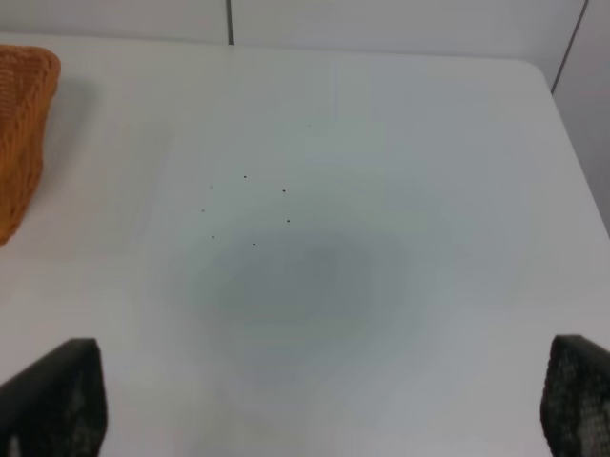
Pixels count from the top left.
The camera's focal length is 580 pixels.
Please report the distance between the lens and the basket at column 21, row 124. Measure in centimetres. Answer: approx. 48.1 cm
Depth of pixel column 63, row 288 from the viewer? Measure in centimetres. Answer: approx. 48.0 cm
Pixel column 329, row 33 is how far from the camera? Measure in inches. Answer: approx. 28.0 in
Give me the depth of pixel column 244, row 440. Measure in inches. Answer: approx. 15.8 in
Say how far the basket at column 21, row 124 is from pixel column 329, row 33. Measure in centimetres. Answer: approx. 37.9 cm
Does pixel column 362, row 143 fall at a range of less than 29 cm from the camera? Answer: no
